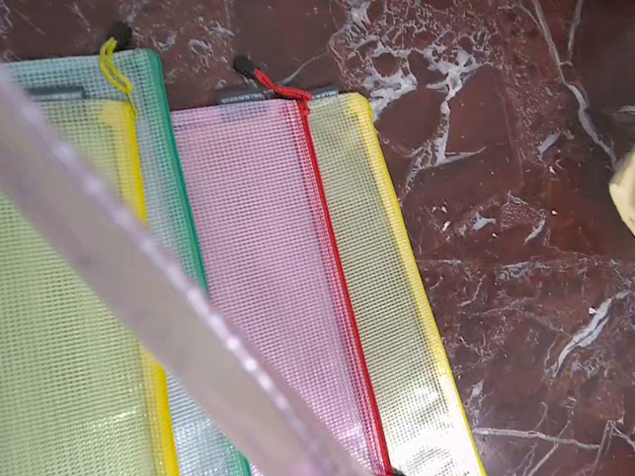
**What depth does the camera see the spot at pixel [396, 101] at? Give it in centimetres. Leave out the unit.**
43

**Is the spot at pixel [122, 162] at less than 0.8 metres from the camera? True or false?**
true

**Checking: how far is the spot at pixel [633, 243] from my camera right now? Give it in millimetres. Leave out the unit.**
478

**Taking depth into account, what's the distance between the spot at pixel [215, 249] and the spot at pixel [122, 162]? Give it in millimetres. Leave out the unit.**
83

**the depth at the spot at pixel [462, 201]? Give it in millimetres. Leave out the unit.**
435

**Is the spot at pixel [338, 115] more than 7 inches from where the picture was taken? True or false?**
true

